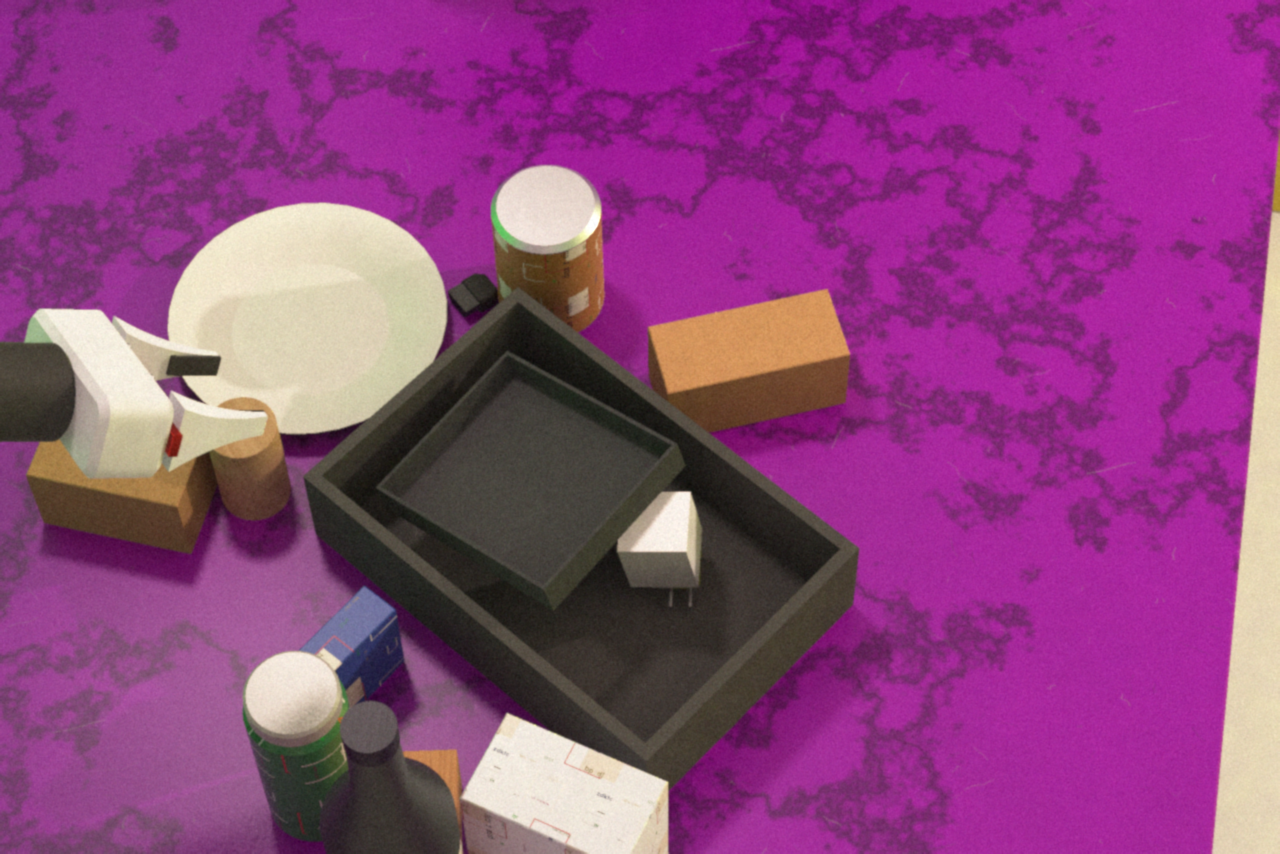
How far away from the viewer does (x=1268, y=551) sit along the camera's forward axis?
2.905m

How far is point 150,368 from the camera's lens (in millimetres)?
1583

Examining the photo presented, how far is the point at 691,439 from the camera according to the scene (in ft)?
6.020

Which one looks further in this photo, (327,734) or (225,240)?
(225,240)

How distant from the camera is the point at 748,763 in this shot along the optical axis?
1.788 metres

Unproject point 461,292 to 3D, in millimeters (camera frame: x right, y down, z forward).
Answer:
(-125, -94, 1967)

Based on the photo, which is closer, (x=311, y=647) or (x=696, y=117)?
(x=311, y=647)

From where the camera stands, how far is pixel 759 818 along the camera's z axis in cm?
176.7

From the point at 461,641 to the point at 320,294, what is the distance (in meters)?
0.306

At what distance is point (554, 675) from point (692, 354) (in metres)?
0.261

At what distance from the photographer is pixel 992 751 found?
1.790 metres

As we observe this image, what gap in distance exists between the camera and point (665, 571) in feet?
5.935

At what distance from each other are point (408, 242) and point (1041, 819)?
60.0cm

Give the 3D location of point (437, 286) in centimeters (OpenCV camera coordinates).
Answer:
(-14.1, -9.8, 196.1)

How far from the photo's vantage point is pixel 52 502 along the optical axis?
1857 millimetres

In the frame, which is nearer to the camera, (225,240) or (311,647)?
(311,647)

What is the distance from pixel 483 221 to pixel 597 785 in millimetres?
543

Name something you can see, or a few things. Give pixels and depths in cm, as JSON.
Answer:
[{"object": "tray", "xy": [531, 478], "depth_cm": 182.4}, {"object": "plate", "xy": [311, 313], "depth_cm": 197.0}]
